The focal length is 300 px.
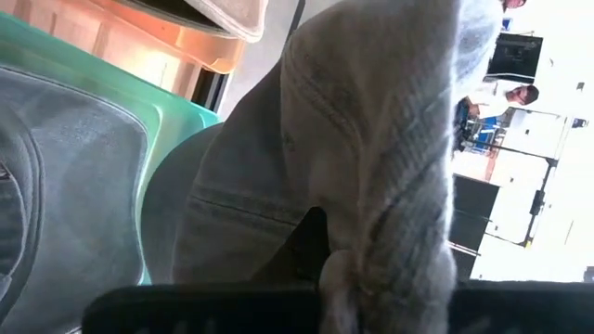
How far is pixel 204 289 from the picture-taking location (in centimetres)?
3.5

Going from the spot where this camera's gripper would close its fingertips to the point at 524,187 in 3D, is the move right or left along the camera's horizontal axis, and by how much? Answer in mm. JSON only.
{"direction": "right", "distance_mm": 2632}

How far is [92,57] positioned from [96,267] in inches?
6.32

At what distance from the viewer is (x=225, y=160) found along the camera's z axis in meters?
0.12

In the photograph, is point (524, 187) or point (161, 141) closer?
point (161, 141)

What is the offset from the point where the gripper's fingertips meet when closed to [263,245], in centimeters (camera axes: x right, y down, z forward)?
(-2.6, 1.2, 0.7)

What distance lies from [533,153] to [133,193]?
173.73 inches

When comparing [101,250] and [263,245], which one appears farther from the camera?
[101,250]

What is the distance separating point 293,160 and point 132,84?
0.19 meters

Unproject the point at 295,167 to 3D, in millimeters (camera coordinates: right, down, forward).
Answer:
(-3, 0, 109)

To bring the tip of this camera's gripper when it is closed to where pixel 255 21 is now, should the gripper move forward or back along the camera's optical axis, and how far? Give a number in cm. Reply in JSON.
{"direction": "forward", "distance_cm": 9.1}

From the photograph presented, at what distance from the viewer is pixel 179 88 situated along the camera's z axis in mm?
278

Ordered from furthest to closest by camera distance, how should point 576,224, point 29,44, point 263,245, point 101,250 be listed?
point 576,224 > point 101,250 > point 29,44 > point 263,245

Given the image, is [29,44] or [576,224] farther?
[576,224]

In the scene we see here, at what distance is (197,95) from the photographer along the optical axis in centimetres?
29.4

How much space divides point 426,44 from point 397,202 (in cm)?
3.7

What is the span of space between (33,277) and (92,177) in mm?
75

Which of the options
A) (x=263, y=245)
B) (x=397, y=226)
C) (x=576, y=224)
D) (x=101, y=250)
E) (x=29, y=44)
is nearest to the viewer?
(x=397, y=226)

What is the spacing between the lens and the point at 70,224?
22.4cm

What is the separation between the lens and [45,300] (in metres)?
0.20

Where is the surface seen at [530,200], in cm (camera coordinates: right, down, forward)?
(270.5, 41.1, 357.3)

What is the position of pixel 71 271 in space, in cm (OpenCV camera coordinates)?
(-17.3, 7.8, 22.3)

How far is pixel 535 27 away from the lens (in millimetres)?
3696

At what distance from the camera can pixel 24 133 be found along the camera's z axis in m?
0.18

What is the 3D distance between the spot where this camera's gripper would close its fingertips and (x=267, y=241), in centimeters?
2.7

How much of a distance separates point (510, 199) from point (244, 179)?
431.5cm

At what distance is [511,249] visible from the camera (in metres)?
3.64
